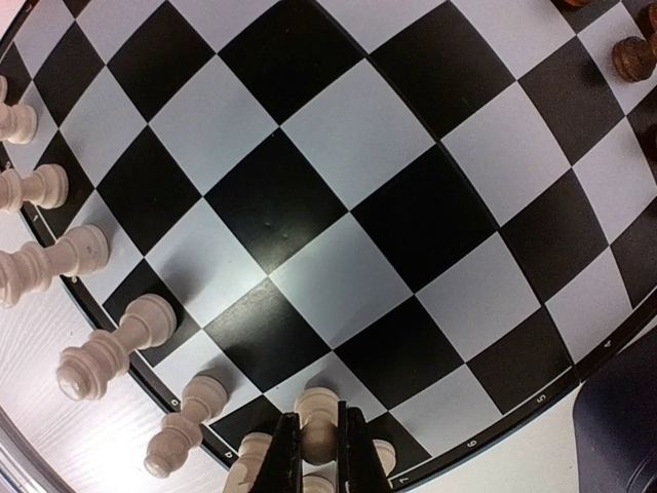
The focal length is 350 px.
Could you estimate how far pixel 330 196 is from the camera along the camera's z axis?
9.9cm

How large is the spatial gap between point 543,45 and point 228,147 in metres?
0.10

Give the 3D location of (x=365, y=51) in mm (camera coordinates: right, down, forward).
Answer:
(13, -55, 89)

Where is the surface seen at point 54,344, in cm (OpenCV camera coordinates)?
(-14.2, 5.2, 14.7)

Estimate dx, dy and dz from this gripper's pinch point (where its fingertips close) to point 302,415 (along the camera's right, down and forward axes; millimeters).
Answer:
(-5, 0, 8)

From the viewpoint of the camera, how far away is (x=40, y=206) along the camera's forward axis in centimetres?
11.2

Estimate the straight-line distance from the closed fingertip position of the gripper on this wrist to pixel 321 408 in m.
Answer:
0.009

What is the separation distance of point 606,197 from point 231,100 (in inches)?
4.85

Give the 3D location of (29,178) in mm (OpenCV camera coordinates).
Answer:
(-102, -24, 93)

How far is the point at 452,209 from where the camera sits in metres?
0.10

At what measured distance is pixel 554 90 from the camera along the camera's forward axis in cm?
8.4

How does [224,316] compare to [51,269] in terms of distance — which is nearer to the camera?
[51,269]

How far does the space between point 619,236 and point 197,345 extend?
15.2 cm

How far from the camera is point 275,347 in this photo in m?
0.11

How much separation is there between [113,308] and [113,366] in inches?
1.71

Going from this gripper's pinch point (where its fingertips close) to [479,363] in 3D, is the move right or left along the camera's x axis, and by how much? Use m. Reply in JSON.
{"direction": "right", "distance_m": 0.054}

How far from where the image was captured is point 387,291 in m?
0.10

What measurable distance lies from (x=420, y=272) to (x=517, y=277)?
0.106 ft

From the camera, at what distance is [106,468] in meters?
0.17

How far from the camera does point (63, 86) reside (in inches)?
3.95

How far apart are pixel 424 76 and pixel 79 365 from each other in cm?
12.0

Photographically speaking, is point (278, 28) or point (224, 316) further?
point (224, 316)

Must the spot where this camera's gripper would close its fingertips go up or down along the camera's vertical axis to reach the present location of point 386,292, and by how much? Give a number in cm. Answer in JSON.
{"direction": "up", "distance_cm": 3.9}

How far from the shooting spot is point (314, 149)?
9.7cm
